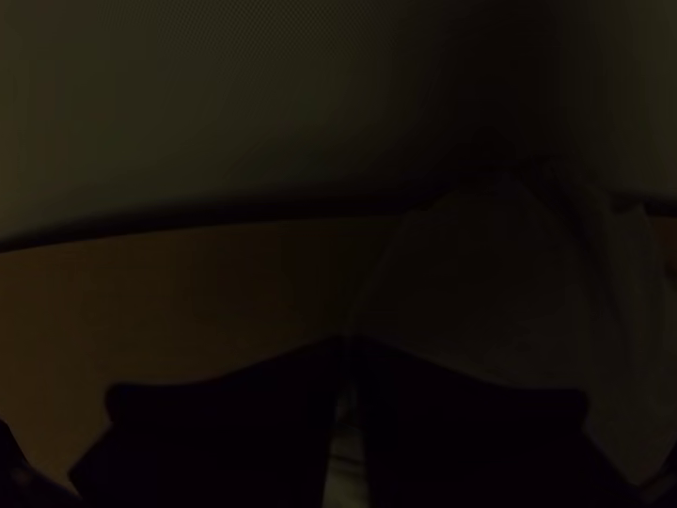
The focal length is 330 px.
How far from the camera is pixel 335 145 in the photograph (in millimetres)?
152

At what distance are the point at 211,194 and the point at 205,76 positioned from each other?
66mm

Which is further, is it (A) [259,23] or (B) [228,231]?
(B) [228,231]

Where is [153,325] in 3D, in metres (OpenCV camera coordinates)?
(-0.082, 0.032, 0.126)

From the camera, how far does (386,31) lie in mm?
110

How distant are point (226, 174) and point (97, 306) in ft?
0.310

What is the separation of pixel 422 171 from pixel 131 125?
0.499 feet

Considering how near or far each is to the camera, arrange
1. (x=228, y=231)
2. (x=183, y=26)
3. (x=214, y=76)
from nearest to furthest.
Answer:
(x=183, y=26) < (x=214, y=76) < (x=228, y=231)

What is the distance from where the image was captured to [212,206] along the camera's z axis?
6.63 inches

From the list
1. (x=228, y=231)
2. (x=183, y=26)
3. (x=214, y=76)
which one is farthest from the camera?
(x=228, y=231)

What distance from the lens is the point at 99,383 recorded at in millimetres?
112

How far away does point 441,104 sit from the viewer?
5.57 inches

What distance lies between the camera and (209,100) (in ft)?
0.401

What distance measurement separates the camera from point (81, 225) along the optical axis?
0.159 meters

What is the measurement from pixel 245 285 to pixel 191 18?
11.3cm

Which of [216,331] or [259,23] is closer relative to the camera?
[259,23]

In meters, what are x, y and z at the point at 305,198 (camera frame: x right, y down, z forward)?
(-0.018, -0.029, 0.172)

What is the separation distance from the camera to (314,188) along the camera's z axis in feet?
0.556

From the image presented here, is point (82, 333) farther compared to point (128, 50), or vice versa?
point (82, 333)

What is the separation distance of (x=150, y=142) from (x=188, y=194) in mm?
37

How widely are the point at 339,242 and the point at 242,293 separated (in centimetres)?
4.7

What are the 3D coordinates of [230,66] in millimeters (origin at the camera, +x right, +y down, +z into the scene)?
(-44, -77, 112)

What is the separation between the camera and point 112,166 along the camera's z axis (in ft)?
0.443
